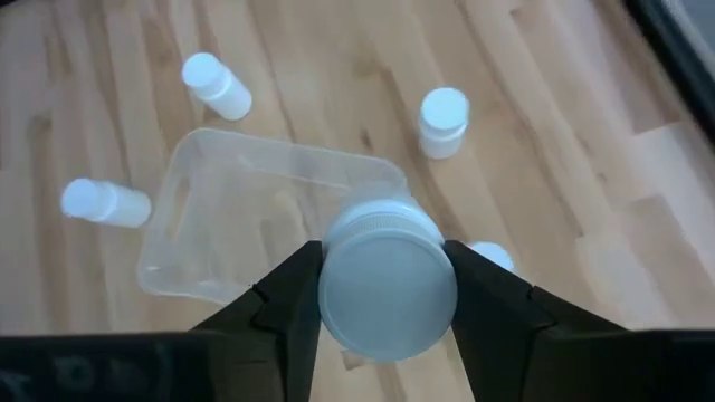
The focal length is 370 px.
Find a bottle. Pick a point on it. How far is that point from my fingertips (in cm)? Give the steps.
Where the fingertips would meet: at (390, 261), depth ≈ 10.9 cm
Bottle: at (215, 84), depth ≈ 34.0 cm
Ahead = object depth - fingertip depth = 34.0 - 10.9 = 23.1 cm
Right of the fingertips ≈ -14.1 cm
Down from the fingertips ≈ -12.6 cm
Total distance = √(ahead² + right² + down²) = √(23.1² + (-14.1)² + (-12.6)²) = 29.9 cm
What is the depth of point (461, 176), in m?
0.35
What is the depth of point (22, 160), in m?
0.43
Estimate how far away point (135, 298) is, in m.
0.37
